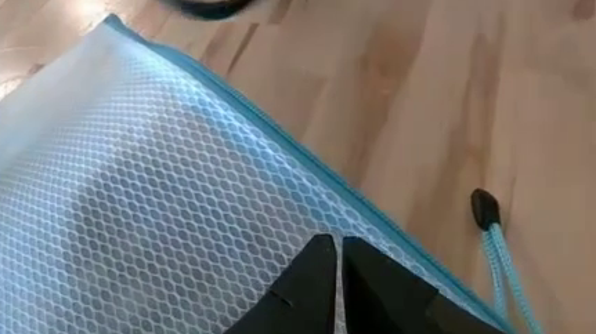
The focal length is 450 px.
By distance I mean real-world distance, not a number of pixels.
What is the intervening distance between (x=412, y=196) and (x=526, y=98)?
0.259 ft

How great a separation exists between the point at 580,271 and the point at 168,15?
29.5 cm

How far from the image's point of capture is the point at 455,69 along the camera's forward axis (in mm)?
240

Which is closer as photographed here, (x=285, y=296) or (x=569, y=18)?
(x=285, y=296)

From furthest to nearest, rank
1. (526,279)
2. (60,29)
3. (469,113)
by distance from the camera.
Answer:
(60,29)
(469,113)
(526,279)

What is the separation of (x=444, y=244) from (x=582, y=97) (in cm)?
10.4

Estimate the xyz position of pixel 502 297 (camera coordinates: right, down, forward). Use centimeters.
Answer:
(7.8, 5.0, 16.9)

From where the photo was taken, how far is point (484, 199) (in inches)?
7.55

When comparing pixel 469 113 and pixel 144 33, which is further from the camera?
pixel 144 33

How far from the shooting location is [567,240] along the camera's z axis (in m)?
0.18

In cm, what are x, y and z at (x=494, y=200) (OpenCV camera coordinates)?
(8.4, 1.5, 19.1)

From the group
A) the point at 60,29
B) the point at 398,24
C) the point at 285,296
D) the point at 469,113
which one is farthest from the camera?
the point at 60,29

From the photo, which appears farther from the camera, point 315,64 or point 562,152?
point 315,64

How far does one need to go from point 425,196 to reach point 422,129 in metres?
0.04

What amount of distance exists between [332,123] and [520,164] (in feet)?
0.30

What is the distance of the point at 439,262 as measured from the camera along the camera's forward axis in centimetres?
17.5

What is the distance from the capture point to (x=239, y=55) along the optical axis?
282 millimetres

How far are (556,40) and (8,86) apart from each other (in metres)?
0.35

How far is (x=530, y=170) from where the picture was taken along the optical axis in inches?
7.79

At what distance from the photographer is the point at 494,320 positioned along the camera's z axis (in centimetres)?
16.3

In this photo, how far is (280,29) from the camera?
11.40 inches

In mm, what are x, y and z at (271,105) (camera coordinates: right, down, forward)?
(-15, -34, 251)

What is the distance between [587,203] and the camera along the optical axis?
0.605 feet
